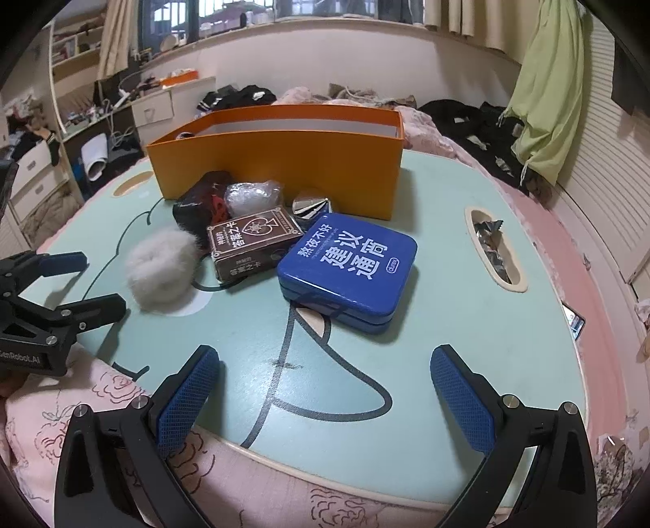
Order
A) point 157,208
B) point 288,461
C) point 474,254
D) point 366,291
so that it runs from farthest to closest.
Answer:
point 157,208, point 474,254, point 366,291, point 288,461

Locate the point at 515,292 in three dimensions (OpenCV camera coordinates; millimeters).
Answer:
(149, 8, 147)

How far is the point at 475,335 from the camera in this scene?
0.418ft

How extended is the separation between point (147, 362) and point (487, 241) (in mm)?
278

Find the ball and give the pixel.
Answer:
(161, 270)

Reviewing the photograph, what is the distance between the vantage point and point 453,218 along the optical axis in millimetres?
205

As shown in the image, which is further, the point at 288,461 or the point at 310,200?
the point at 310,200

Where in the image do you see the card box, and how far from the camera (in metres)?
(252, 244), 0.148 metres

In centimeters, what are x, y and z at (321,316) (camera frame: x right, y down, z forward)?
(0.1, 2.0, 14.1)

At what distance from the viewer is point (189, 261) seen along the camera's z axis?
0.512 ft

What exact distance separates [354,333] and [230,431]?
8.3 centimetres

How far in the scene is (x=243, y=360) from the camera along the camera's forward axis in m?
0.12

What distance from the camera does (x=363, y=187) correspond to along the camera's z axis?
18.6 centimetres

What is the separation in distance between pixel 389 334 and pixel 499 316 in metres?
0.08

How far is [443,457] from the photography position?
84mm

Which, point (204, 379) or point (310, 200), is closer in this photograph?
point (204, 379)

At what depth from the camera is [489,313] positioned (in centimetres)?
13.7

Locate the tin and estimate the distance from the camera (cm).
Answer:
(349, 264), 13.5 cm

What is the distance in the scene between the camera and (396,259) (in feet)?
0.45

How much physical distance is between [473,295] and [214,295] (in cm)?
17.4
